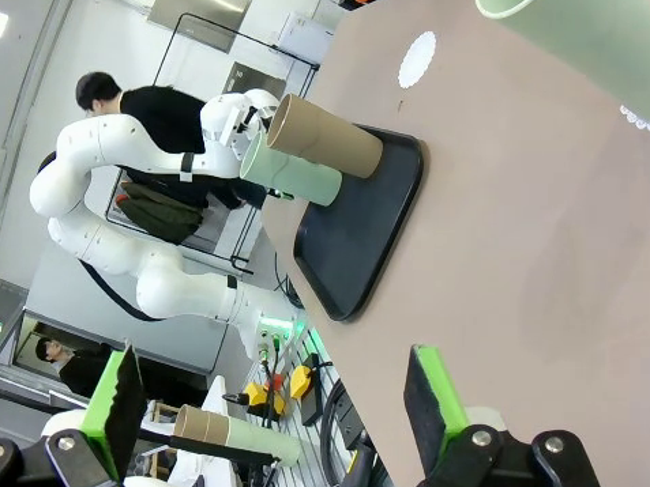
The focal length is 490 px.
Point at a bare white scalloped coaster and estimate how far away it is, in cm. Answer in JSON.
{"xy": [417, 59], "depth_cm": 69.2}
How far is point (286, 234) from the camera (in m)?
1.006
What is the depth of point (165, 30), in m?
4.228
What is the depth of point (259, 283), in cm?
417.0
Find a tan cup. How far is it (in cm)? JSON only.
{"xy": [305, 131], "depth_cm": 65.5}
